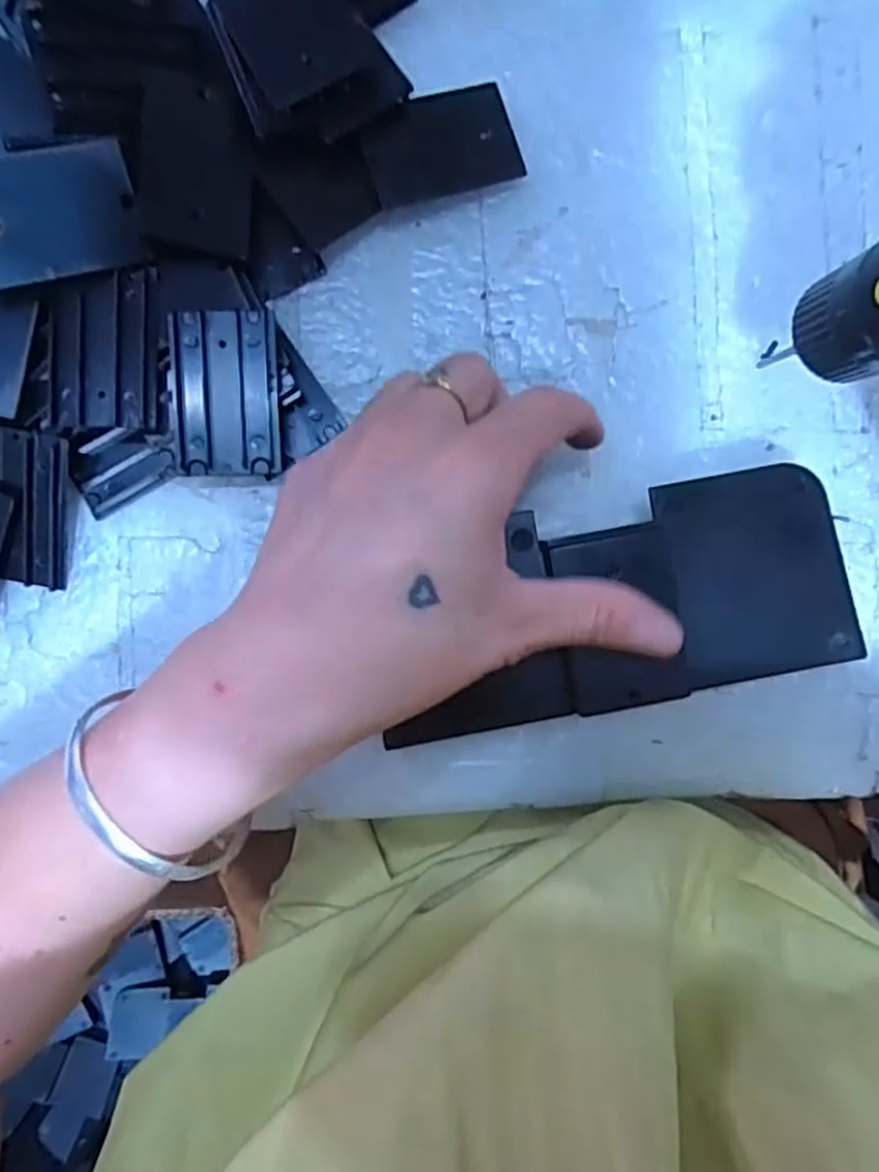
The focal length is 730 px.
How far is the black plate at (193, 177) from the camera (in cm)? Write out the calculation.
Opposite edges: (196, 79), (188, 253)
Actual span ≈ 5.8 cm
Span in pixels = √((196 − 188)² + (253 − 79)²) = 174 px
Distance = focal length × actual span / span in pixels = 730 × 5.8 / 174 = 24.3 cm
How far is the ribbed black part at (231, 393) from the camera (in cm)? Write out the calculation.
Opposite edges: (220, 311), (228, 476)
Actual span ≈ 5.7 cm
Span in pixels = √((228 − 220)² + (476 − 311)²) = 165 px
Distance = focal length × actual span / span in pixels = 730 × 5.7 / 165 = 25.2 cm
